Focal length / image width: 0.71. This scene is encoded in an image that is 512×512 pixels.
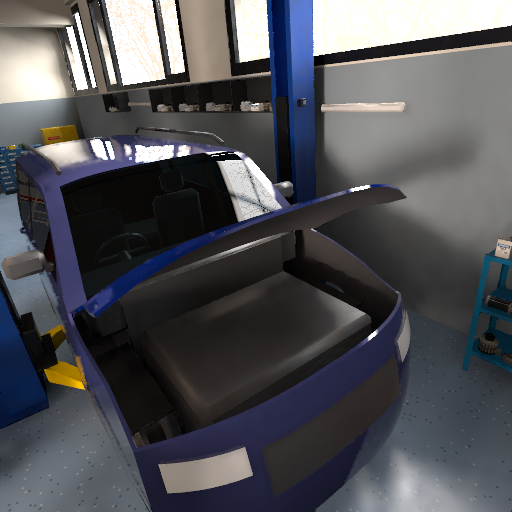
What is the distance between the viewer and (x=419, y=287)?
11.315 ft

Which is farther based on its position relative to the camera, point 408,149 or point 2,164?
point 2,164

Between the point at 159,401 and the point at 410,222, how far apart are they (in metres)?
2.60

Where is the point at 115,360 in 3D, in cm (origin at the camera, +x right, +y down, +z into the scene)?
(-81.0, 60.2, 211.9)

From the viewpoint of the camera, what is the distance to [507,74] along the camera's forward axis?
2.40 meters

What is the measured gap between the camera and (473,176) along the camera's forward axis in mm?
2762

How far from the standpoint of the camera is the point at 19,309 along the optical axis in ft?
13.97

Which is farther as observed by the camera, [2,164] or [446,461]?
[2,164]

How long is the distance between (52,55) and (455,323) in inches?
453.02

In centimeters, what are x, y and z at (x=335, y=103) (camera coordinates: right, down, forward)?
(76.3, -146.3, 352.8)

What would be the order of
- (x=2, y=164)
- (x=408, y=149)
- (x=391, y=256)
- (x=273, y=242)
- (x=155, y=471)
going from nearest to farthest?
(x=155, y=471) < (x=273, y=242) < (x=408, y=149) < (x=391, y=256) < (x=2, y=164)

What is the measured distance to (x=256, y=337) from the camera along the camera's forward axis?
1946 millimetres

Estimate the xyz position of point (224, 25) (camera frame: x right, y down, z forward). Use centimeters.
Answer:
(-37.9, -277.5, 442.7)

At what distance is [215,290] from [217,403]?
37.01 inches

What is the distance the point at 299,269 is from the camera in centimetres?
304.0

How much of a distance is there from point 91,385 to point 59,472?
1.07m

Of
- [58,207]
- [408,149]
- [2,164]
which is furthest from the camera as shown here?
[2,164]

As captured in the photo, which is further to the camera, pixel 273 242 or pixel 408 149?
pixel 408 149

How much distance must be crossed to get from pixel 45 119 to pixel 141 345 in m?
10.46

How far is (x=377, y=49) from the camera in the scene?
3.04 m

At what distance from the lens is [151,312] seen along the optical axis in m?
2.18

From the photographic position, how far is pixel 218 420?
155.2 centimetres

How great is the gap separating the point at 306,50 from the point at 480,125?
158.4 cm
